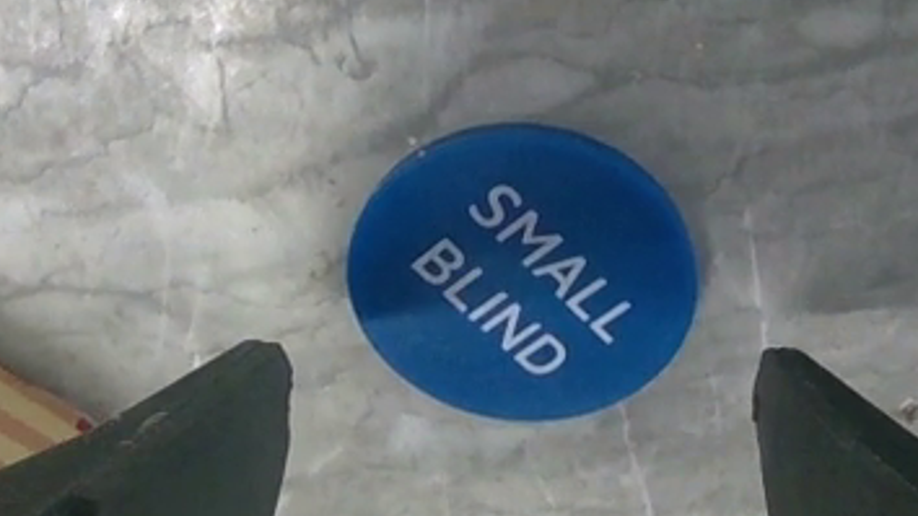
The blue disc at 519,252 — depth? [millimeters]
Around 155mm

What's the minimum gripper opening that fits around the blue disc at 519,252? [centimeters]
Around 4.9cm

